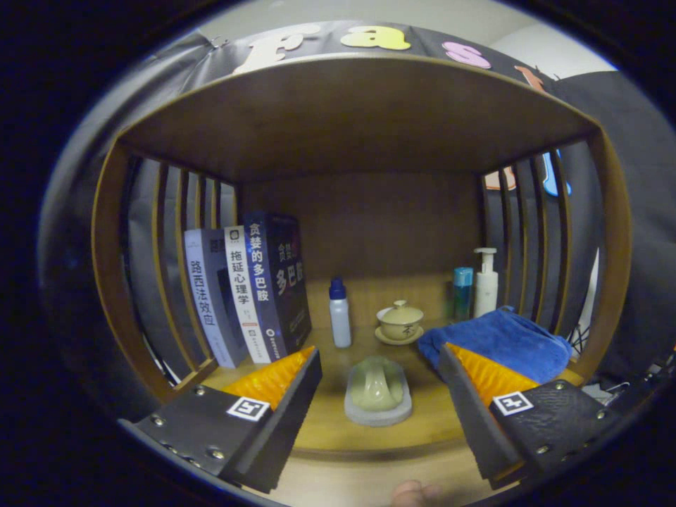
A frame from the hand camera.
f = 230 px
please estimate depth for the saucer at (399, 340)
Report lengths in inches. Digits only. Answer: 13.9
Depth estimate for the folded blue towel at (502, 341), please. Report lengths in inches. Digits only. Answer: 8.6
i need the depth for the white pump bottle at (486, 282)
Report lengths in inches. Digits only. Answer: 14.2
What's the depth of the wooden countertop at (333, 429) in this frame, in inches? Digits only. Answer: 6.8
Which is further into the scene, the point at (377, 292) or the blue cap at (337, 291)? Answer: point at (377, 292)
Which is closest to the camera between the point at (317, 151) and the point at (346, 189)? Answer: point at (317, 151)
